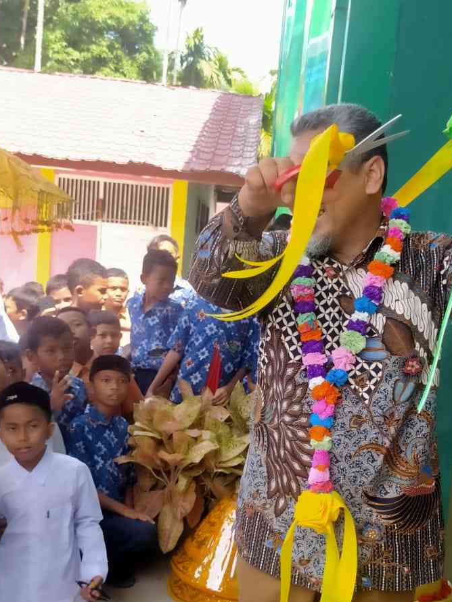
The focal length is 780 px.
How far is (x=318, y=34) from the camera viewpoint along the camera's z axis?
3291mm

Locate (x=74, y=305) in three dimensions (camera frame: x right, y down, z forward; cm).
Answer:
(-93, 3, 488)

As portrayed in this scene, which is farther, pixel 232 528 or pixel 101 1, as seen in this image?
pixel 101 1

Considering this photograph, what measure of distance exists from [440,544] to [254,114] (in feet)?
32.3

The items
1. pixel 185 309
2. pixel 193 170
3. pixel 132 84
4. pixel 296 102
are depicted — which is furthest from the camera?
pixel 132 84

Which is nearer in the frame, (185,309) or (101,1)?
(185,309)

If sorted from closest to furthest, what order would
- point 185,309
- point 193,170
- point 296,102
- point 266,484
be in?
1. point 266,484
2. point 185,309
3. point 296,102
4. point 193,170

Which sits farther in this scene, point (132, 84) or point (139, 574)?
point (132, 84)

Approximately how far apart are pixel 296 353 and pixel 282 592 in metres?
0.46

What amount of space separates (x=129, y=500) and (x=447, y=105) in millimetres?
1973

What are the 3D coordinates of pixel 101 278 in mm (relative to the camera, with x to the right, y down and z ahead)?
(-751, -132, 4810)

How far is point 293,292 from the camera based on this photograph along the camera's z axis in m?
1.51

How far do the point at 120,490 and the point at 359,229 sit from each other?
2.03 m

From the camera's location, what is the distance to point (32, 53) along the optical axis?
2847cm

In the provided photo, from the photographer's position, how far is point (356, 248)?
156cm

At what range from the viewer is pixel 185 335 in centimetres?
354

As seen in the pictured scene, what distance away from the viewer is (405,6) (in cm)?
264

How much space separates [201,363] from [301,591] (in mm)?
1866

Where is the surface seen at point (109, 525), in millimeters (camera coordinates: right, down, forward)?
(-454, 881, 3057)

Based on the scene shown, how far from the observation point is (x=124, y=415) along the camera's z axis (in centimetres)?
335

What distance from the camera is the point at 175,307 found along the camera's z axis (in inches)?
155

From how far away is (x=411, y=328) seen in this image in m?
1.49

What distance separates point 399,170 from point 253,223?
1.36m
